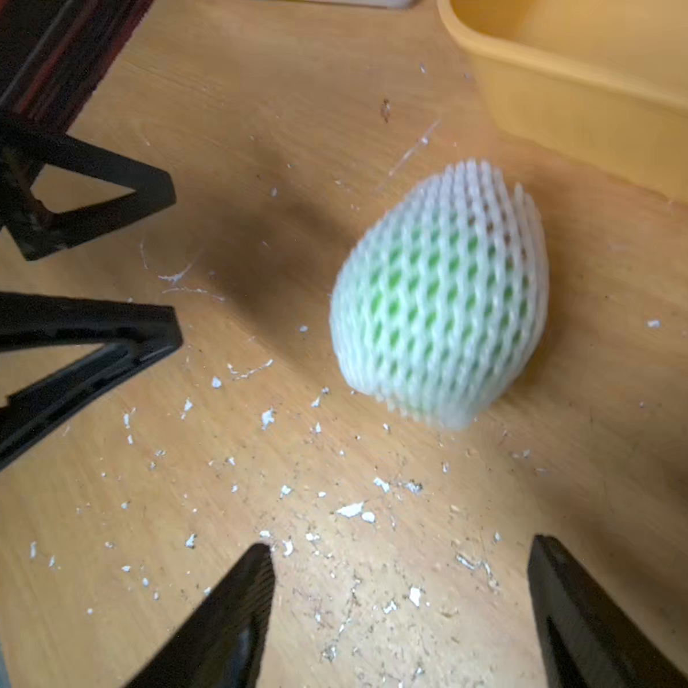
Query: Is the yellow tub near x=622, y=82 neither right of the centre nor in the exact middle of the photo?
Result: no
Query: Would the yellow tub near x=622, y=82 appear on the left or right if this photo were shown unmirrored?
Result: right
